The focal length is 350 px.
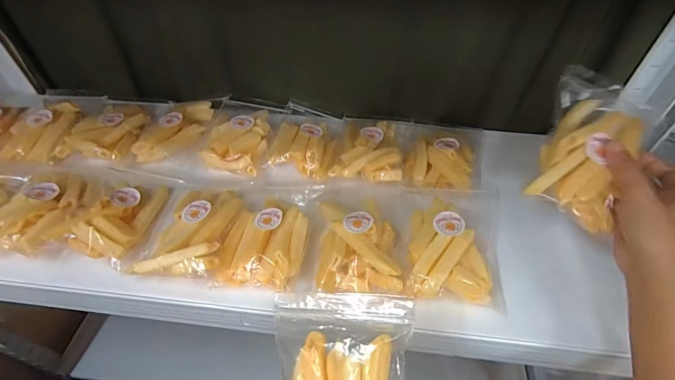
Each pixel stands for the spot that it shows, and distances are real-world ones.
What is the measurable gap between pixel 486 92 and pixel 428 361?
50.9 cm

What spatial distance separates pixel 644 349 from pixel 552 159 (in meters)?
0.162

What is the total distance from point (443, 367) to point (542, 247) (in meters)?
0.410

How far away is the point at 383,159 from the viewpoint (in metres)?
0.408

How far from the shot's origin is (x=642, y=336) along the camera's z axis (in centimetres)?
25.7

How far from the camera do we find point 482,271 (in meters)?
0.320

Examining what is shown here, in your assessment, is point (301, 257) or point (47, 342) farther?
point (47, 342)

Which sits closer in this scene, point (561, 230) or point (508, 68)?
point (561, 230)

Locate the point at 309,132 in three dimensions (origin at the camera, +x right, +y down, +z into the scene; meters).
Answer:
(-0.035, -0.072, 0.445)

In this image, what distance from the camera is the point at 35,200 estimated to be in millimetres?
365

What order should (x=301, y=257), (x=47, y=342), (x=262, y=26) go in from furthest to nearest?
(x=47, y=342) → (x=262, y=26) → (x=301, y=257)

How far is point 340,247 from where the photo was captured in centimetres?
33.7

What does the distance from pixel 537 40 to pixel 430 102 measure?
14.0 centimetres

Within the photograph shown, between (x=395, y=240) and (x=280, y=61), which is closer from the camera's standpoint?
(x=395, y=240)

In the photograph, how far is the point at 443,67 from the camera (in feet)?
1.528

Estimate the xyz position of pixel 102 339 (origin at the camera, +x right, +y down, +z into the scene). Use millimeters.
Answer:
(-496, 316, 742)

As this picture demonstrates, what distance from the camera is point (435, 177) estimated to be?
42.2cm

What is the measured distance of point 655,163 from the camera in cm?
32.1

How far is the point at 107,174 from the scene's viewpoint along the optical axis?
1.366 feet

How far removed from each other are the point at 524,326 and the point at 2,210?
0.527 meters

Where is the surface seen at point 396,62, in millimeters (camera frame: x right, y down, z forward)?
(80, -175, 481)

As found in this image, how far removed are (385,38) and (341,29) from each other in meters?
0.064

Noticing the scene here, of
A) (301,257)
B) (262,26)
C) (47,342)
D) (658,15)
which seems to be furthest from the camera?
(47,342)
